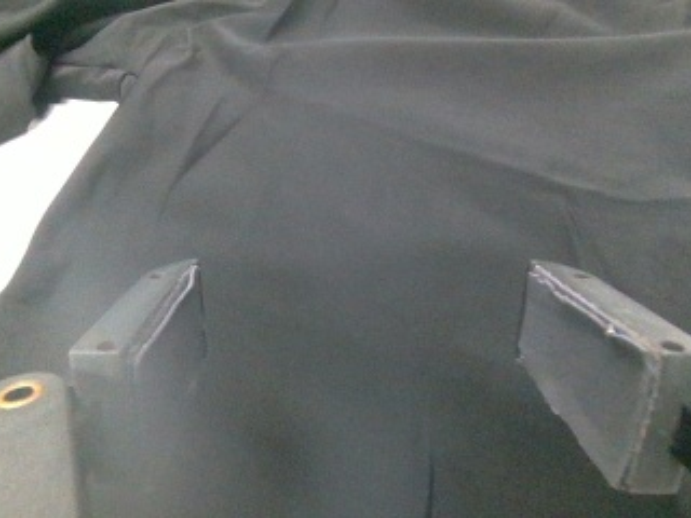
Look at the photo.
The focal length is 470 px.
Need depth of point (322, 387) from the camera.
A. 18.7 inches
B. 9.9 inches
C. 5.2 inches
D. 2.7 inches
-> C. 5.2 inches
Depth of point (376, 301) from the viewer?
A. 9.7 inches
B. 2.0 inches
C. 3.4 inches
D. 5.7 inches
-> D. 5.7 inches
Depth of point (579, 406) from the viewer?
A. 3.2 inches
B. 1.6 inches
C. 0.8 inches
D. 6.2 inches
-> A. 3.2 inches
